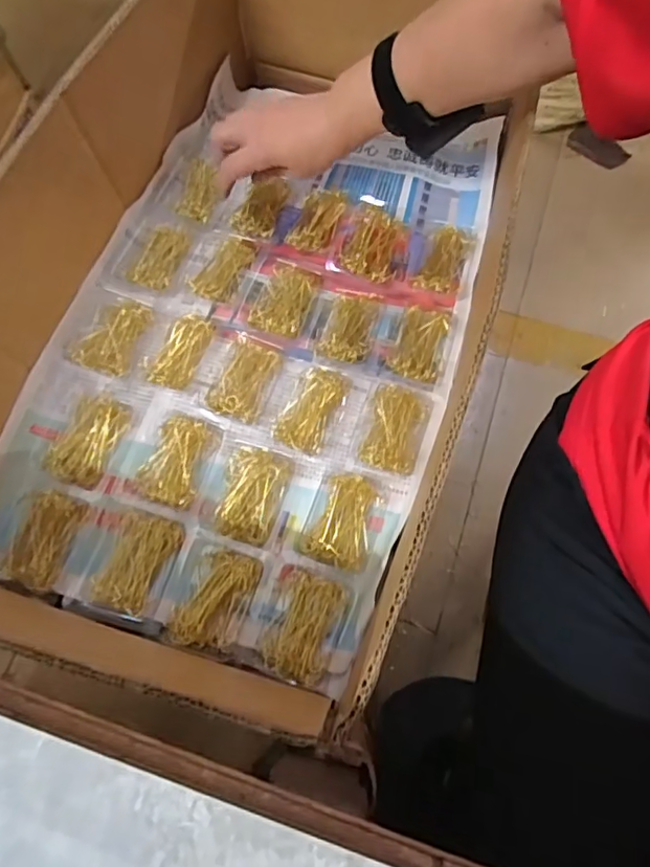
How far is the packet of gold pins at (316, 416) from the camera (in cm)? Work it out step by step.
Endpoints: (330, 369), (292, 448)
True span: about 7.5 cm
Span in the image = sqrt((330 - 292)^2 + (448 - 369)^2) = 88 px
Focal length: about 590 px
Depth = focal length * true span / span in the image = 590 * 7.5 / 88 = 50.3 cm
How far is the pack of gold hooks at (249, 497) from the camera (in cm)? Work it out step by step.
Endpoints: (268, 450), (235, 540)
True span: about 7.6 cm
Span in the image = sqrt((268 - 235)^2 + (540 - 450)^2) = 96 px
Depth = focal length * true span / span in the image = 590 * 7.6 / 96 = 46.7 cm
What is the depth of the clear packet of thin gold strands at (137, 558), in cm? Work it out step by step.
Endpoints: (161, 516), (114, 611)
True span: about 8.1 cm
Span in the image = sqrt((161 - 114)^2 + (611 - 516)^2) = 106 px
Depth = focal length * true span / span in the image = 590 * 8.1 / 106 = 45.1 cm
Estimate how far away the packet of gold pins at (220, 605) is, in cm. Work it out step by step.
Endpoints: (243, 553), (188, 647)
True span: about 8.2 cm
Span in the image = sqrt((243 - 188)^2 + (647 - 553)^2) = 109 px
Depth = focal length * true span / span in the image = 590 * 8.2 / 109 = 44.4 cm
